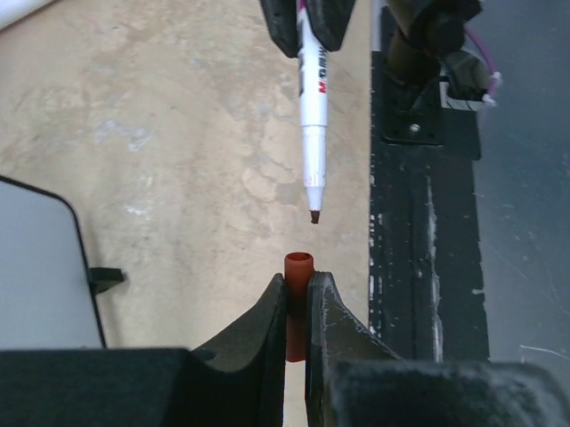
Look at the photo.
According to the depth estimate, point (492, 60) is 18 inches from the camera.
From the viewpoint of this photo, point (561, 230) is 15 inches away.
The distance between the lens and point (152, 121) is 17 inches.
